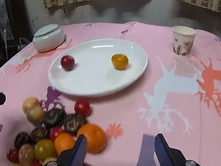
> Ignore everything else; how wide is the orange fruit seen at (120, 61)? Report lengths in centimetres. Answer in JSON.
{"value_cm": 4.1}
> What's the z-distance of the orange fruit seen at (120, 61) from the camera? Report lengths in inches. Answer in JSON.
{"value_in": 13.1}
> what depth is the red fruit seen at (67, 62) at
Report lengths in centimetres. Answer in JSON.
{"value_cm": 34.7}
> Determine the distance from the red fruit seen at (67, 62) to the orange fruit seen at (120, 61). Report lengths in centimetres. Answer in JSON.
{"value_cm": 14.1}
